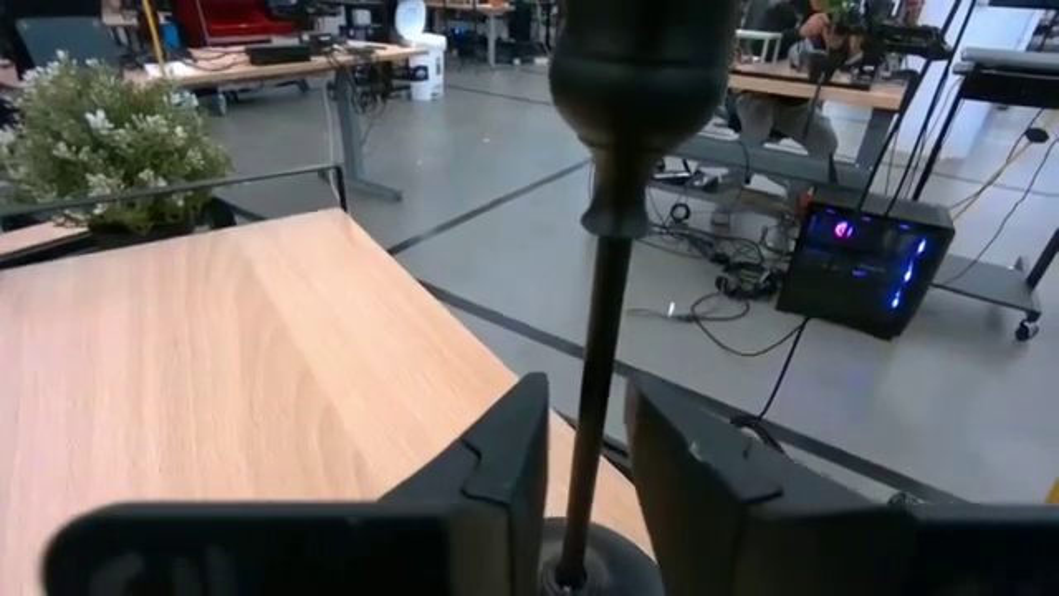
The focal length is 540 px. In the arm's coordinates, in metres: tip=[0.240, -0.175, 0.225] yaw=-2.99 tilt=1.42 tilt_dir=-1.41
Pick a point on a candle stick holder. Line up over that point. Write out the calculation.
Candle stick holder: at (621, 100)
Where the gripper would land: (581, 392)
Gap right in the image ~ 0.002 m
Gap up in the image ~ -0.007 m (measured in the arm's xy plane; from this camera angle, the point appears above the landing spot)
Image right, in the arm's axes = (cos(yaw), sin(yaw)) = (cos(-2.99), sin(-2.99)) = (-0.989, -0.151)
Image up, in the arm's axes = (-sin(yaw), cos(yaw)) = (0.151, -0.989)
Move = gap right * image right + gap up * image up = 0.002 * (-0.989, -0.151) + (-0.007) * (0.151, -0.989) = (-0.003, 0.007) m
Goal = tip + move = (0.240, -0.175) + (-0.003, 0.007) = (0.237, -0.168) m
Distance to move = sqrt((-0.003)**2 + 0.007**2) = 0.008 m
Lined up already (within 0.02 m)? 0.008 < 0.02, so yes
